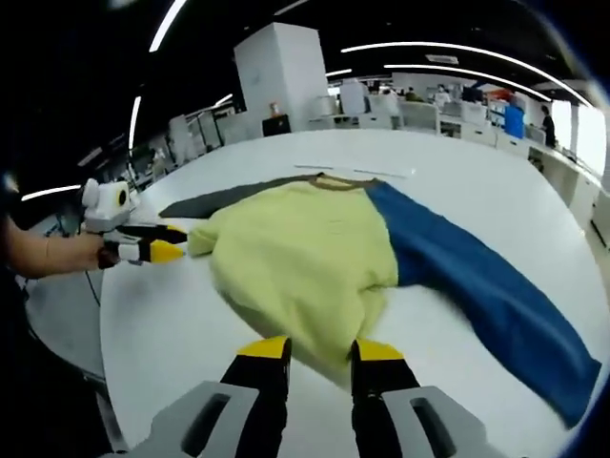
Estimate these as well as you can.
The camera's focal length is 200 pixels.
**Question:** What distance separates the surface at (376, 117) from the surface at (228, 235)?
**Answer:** Somewhere around 223.1 centimeters.

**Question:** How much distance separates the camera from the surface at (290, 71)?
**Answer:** About 206.3 centimeters.

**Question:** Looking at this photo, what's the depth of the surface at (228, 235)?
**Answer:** It's 19.5 centimeters away.

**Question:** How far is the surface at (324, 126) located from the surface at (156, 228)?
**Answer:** Estimated: 308.4 centimeters.

